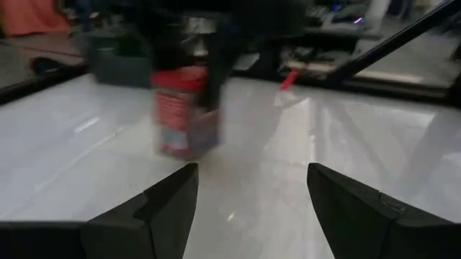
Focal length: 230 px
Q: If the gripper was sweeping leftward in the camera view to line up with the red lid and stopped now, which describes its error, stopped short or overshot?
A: Stopped short
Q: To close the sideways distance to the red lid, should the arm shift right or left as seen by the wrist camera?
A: Left
